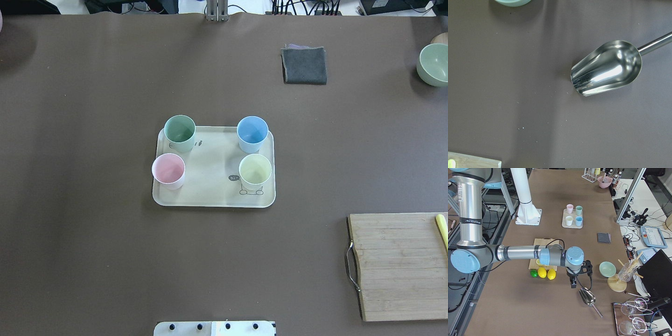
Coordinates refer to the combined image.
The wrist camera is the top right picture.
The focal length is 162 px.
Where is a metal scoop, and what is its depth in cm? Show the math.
Location: (607, 68)
Opposite edges: (617, 40), (629, 83)
Span in pixels = sqrt((629 - 617)^2 + (83 - 40)^2) = 45 px
Real span ≈ 9.1 cm
Distance from the camera = focal length * real span / span in pixels = 162 * 9.1 / 45 = 32.8 cm
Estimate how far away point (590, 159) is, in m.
0.36
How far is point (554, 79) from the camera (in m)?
0.38
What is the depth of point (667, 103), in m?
0.35
